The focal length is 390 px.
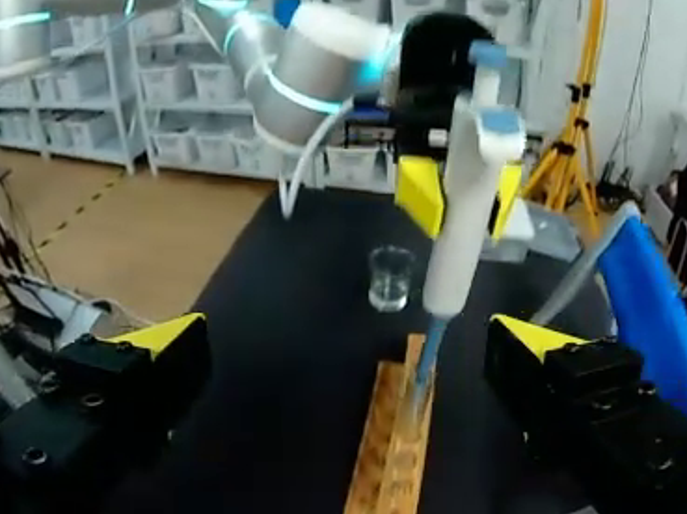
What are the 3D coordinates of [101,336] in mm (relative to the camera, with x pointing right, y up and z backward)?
(-779, -294, -1095)

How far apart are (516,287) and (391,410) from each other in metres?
0.323

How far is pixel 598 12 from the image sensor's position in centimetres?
124.4

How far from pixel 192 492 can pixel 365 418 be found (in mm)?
230

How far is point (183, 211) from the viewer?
2.135m

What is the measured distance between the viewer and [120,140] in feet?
8.588

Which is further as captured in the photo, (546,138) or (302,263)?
(546,138)

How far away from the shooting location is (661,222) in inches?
71.76

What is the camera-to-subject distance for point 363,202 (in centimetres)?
84.5

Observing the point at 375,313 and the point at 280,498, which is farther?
the point at 375,313

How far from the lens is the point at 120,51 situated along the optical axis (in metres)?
2.053

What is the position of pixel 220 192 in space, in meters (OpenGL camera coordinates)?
(-0.754, 0.376, -2.304)

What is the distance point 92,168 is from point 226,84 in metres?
1.475

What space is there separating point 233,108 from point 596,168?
94.70 inches

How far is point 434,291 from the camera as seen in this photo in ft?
0.701

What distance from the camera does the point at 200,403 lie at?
46.8cm

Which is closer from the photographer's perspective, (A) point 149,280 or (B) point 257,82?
(B) point 257,82
